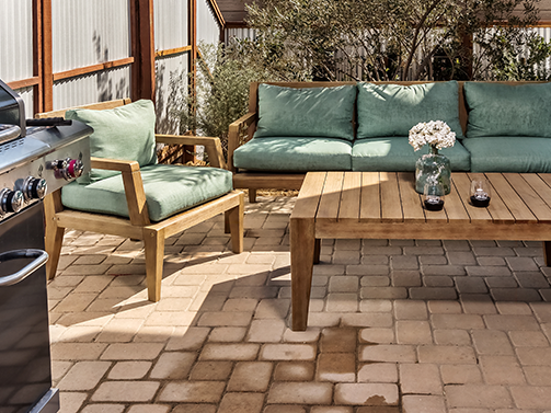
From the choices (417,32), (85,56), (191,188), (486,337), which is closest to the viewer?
(486,337)

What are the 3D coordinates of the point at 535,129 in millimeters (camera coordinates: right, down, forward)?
(1808, -529, 5131)

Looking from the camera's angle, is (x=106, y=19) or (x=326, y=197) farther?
(x=106, y=19)

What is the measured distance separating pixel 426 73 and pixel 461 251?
9.07ft

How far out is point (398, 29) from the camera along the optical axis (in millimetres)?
6276

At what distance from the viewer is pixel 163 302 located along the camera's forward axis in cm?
383

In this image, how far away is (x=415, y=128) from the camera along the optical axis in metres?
3.97

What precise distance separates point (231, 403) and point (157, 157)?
225 centimetres

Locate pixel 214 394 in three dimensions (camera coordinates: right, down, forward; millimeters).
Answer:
(-214, 678, 2920)

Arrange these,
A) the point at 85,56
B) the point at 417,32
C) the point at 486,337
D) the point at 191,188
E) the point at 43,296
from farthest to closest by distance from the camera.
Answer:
1. the point at 417,32
2. the point at 85,56
3. the point at 191,188
4. the point at 486,337
5. the point at 43,296

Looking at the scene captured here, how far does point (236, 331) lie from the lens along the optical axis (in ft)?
11.4

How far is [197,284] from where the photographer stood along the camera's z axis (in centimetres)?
408

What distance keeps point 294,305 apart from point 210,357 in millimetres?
452

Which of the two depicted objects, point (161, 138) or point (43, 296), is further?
point (161, 138)

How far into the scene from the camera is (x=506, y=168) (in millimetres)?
4676

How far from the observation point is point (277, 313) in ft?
12.0

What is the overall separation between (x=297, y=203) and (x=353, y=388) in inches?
43.6

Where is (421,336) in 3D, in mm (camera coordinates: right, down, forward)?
(640, 562, 3359)

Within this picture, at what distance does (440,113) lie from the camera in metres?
5.26

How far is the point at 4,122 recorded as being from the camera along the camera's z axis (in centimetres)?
236

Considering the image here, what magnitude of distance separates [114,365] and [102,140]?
1394mm

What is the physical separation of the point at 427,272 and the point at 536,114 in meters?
1.67

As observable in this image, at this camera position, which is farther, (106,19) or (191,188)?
(106,19)
